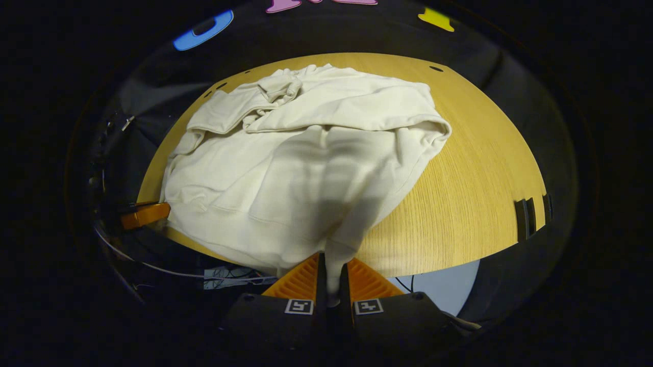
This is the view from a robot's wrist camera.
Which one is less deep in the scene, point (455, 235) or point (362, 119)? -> Point (455, 235)
